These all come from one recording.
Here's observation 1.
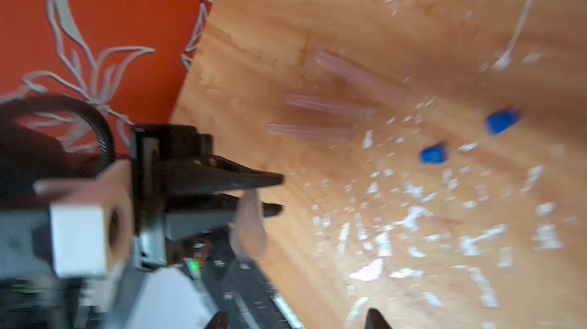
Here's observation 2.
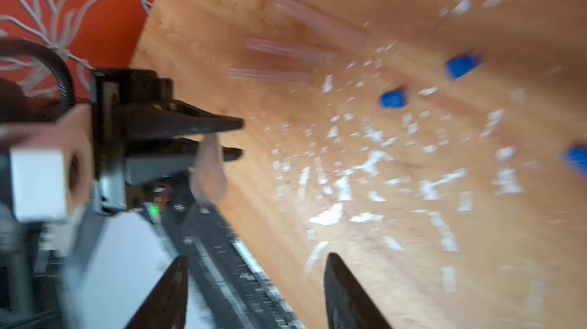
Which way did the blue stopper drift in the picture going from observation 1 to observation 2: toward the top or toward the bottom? Toward the top.
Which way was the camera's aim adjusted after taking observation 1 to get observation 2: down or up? Down.
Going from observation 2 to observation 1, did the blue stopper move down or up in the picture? Down.
